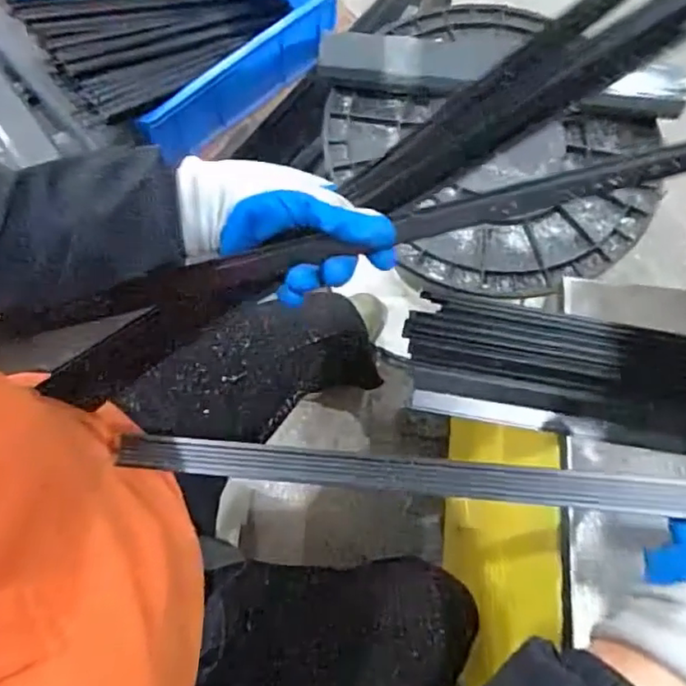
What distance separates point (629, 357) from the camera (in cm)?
48.3

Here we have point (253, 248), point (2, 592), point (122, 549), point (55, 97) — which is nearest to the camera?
point (2, 592)

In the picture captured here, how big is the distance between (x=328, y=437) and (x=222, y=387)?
595 mm

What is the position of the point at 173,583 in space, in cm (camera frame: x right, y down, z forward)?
(-9.8, 13.7, 35.9)

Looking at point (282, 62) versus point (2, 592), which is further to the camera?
point (282, 62)

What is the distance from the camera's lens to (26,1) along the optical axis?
985 millimetres

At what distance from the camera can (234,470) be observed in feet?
1.106

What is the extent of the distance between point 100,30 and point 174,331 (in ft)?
2.833

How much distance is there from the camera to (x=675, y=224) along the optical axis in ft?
4.062

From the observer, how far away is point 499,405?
49.6 centimetres

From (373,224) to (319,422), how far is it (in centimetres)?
81.7

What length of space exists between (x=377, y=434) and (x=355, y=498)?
0.122 m

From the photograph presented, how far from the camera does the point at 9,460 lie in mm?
241

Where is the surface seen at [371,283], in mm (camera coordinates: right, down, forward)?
(60, -127, 1211)

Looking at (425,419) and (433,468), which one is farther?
(425,419)

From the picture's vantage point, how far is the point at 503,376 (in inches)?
19.44

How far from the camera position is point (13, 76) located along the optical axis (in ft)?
3.487

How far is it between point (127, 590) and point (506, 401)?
32.2 centimetres

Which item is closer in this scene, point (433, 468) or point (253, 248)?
point (433, 468)

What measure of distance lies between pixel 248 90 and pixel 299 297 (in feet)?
2.870

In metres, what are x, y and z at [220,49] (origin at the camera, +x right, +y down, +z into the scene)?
(-0.231, -0.553, 1.043)

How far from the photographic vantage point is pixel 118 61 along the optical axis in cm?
97.2

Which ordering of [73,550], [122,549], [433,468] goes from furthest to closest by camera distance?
1. [433,468]
2. [122,549]
3. [73,550]
